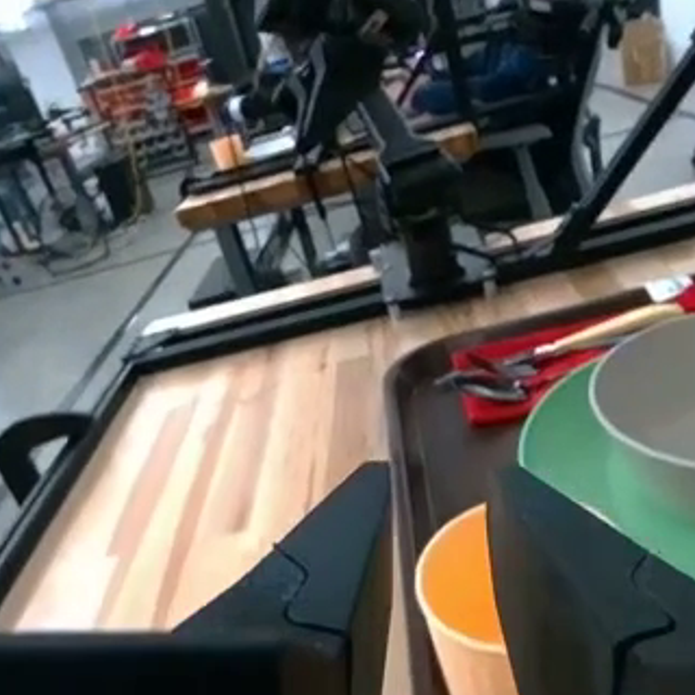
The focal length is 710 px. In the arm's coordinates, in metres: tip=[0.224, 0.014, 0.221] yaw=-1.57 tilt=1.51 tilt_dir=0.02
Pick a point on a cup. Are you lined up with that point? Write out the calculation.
Cup: pixel (455, 589)
Going straight down, the gripper lands: below the picture
Gap right in the picture ≈ -0.022 m
Gap up in the picture ≈ 0.157 m
Picture right, in the arm's axes = (cos(yaw), sin(yaw)) = (cos(-1.57), sin(-1.57)) = (0.001, -1.000)
Picture up, in the arm's axes = (-sin(yaw), cos(yaw)) = (1.000, 0.001)
Move = gap right × picture right + gap up × picture up = -0.022 × (0.001, -1.000) + 0.157 × (1.000, 0.001) = (0.157, 0.022) m
New position = tip + move = (0.224, 0.014) + (0.157, 0.022) = (0.381, 0.036) m
Length of the move = √(0.157² + 0.022²) = 0.159 m
Lined up (within 0.02 m)? 0.159 ≥ 0.02, so no
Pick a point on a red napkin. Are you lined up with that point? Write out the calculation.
Red napkin: pixel (489, 413)
Going straight down, the gripper lands: below the picture
Gap right in the picture ≈ 0.016 m
Gap up in the picture ≈ 0.401 m
Picture right, in the arm's axes = (cos(yaw), sin(yaw)) = (cos(-1.57), sin(-1.57)) = (0.001, -1.000)
Picture up, in the arm's axes = (-sin(yaw), cos(yaw)) = (1.000, 0.001)
Move = gap right × picture right + gap up × picture up = 0.016 × (0.001, -1.000) + 0.401 × (1.000, 0.001) = (0.401, -0.016) m
New position = tip + move = (0.224, 0.014) + (0.401, -0.016) = (0.625, -0.002) m
Length of the move = √(0.401² + (-0.016)²) = 0.401 m
Lined up (within 0.02 m)? 0.401 ≥ 0.02, so no
